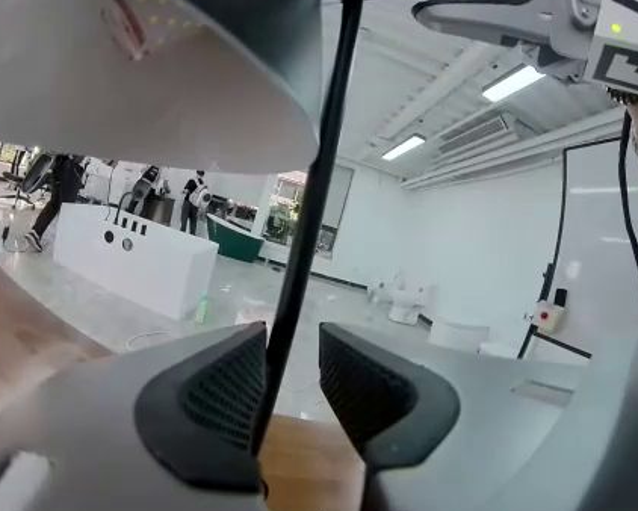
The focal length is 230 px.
1. Locate a thin lamp stem and estimate the distance from the camera (metres).
315,171, 0.11 m
